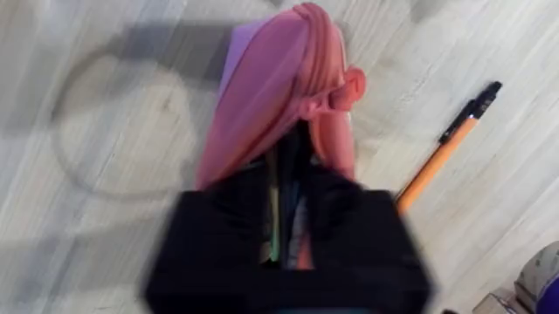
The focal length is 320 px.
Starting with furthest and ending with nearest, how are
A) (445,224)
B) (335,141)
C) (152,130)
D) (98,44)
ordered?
1. (445,224)
2. (152,130)
3. (98,44)
4. (335,141)

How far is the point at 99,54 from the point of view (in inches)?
8.43

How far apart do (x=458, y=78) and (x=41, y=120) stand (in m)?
0.315

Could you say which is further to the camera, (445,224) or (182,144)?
(445,224)

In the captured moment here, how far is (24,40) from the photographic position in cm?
20.5

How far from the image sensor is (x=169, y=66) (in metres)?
0.223

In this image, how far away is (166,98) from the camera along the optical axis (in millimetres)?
231

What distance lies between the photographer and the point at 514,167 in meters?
0.300

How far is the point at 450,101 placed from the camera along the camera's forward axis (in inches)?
10.41

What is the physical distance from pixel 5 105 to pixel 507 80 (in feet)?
1.243

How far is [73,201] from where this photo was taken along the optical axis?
0.820 feet

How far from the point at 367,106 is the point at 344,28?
2.48 inches

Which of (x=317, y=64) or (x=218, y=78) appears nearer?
(x=317, y=64)

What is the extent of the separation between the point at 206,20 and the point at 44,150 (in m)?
0.151

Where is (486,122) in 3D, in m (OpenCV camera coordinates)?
(0.177, -0.026, 0.277)

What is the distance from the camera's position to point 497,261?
344 millimetres

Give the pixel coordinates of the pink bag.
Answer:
(288,96)

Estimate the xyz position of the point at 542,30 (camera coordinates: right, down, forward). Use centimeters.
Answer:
(20.6, -9.7, 25.3)
